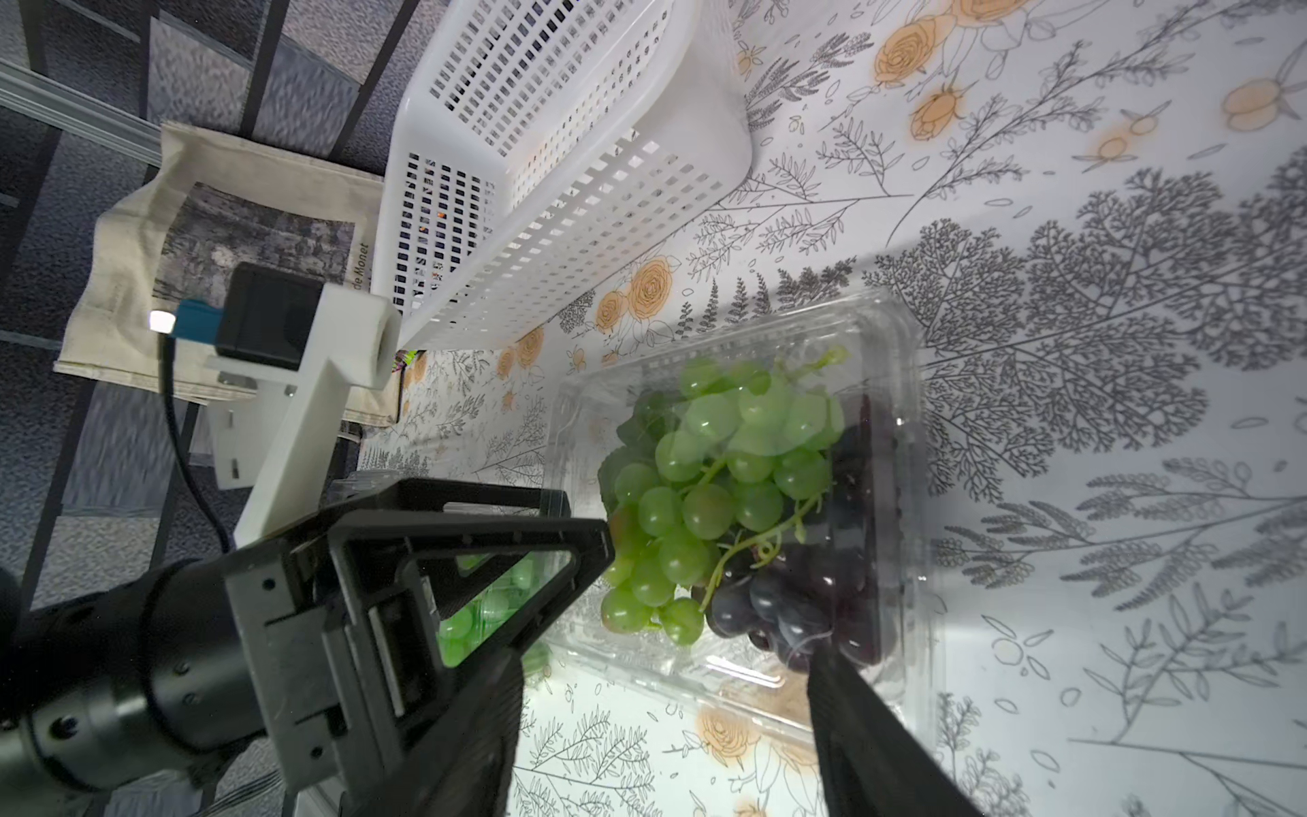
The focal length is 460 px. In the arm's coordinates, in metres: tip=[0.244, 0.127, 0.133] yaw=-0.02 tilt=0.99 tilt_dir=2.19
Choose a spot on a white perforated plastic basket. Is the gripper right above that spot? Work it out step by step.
White perforated plastic basket: pixel (615, 123)
Spot straight below the gripper: (824, 629)
Gap right in the picture ~ -0.040 m
Gap up in the picture ~ 0.172 m
Picture right, in the arm's axes = (cos(yaw), sin(yaw)) = (cos(-0.02), sin(-0.02)) = (1.000, -0.020)
Picture up, in the arm's axes = (-sin(yaw), cos(yaw)) = (0.020, 1.000)
Move = gap right * picture right + gap up * picture up = -0.040 * (1.000, -0.020) + 0.172 * (0.020, 1.000) = (-0.037, 0.173) m
New position = tip + move = (0.244, 0.127) + (-0.037, 0.173) = (0.207, 0.300) m
Distance to move = sqrt((-0.037)**2 + 0.173**2) = 0.177 m
Lined up (within 0.02 m)? 0.177 >= 0.02, so no
